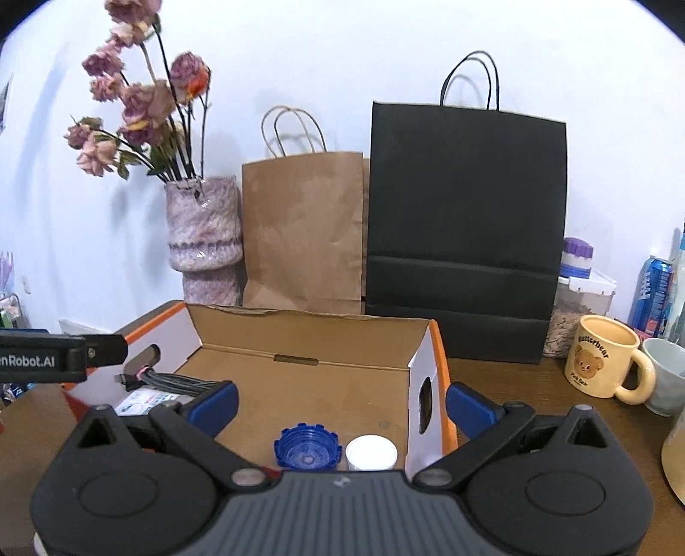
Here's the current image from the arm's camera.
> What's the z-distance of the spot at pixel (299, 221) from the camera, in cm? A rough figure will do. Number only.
45
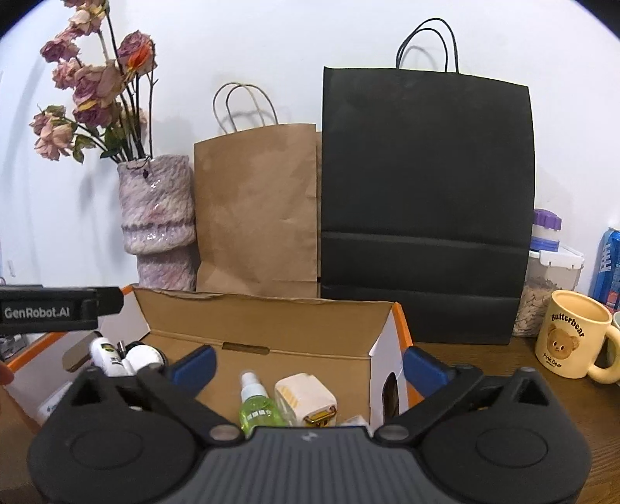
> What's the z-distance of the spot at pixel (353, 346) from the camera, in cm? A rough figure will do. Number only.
30
